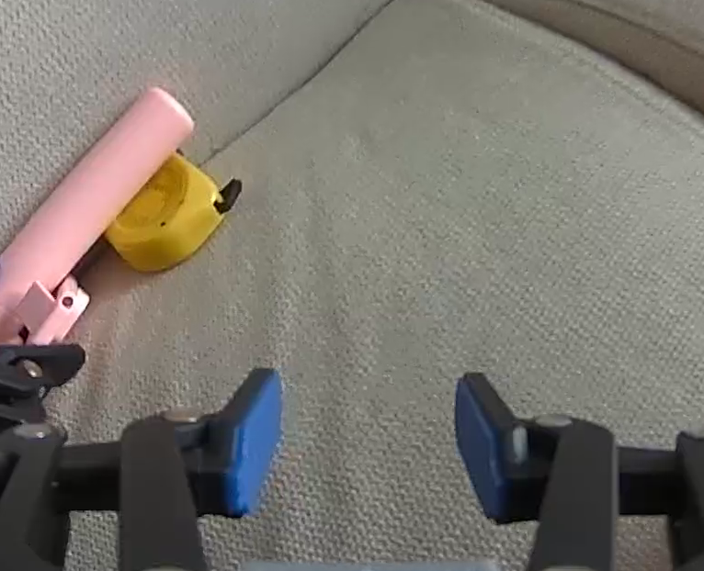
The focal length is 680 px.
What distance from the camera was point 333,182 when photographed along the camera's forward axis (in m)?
0.294

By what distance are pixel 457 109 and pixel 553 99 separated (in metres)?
0.044

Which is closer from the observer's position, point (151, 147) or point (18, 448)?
point (18, 448)

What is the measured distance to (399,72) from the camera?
12.63 inches

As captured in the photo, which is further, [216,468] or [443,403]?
[443,403]

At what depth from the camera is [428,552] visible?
223 millimetres

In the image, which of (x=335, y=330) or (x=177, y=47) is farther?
(x=177, y=47)

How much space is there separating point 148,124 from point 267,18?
84 millimetres

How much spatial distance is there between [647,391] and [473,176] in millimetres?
112

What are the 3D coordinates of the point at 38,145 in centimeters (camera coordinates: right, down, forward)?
(-13.5, -5.8, 27.1)

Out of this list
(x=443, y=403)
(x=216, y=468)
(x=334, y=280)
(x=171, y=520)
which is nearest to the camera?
(x=171, y=520)

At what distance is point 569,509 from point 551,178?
218mm

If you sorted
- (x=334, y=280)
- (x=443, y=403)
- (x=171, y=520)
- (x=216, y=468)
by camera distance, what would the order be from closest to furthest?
(x=171, y=520)
(x=216, y=468)
(x=443, y=403)
(x=334, y=280)

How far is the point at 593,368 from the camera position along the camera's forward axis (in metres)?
0.237

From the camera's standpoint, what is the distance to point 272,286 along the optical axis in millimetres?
277

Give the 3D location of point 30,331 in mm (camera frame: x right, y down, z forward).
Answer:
(-132, 21, 264)

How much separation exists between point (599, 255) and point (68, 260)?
21.8 cm

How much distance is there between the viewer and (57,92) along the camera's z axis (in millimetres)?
265

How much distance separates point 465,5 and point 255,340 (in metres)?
0.202

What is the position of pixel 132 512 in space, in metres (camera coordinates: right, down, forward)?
(-0.025, 0.026, 0.073)

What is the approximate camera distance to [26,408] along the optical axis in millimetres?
180

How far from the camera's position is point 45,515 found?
2.95 inches

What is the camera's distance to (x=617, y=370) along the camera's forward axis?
23.5cm
